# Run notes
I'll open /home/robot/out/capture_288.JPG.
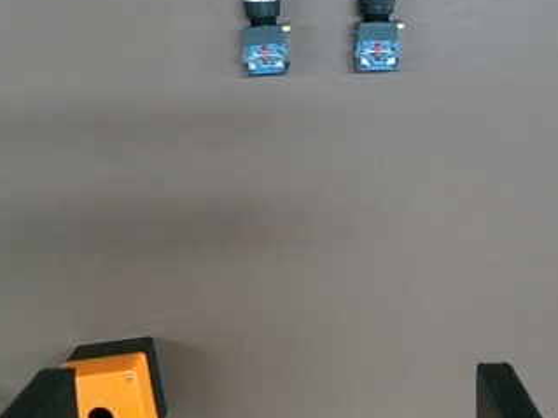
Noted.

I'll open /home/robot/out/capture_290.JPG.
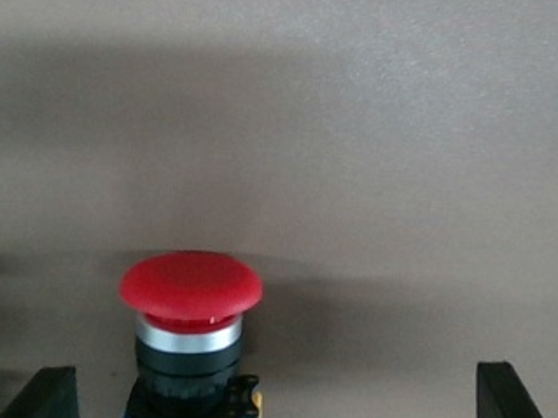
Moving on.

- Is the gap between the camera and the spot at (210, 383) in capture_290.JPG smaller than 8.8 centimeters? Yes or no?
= no
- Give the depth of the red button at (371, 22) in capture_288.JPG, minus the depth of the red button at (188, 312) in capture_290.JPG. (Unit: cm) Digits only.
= 35
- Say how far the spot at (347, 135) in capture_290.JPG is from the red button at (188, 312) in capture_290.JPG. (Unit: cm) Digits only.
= 7
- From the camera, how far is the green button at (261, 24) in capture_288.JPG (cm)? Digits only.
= 54
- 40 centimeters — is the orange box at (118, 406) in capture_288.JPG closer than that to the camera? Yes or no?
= no
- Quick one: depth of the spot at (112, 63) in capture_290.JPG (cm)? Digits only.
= 20
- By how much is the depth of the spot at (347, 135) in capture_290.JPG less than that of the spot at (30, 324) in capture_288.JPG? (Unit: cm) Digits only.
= 43
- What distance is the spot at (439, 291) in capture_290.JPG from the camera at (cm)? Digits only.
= 22
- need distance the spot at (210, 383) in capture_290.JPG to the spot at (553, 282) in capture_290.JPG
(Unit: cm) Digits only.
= 11
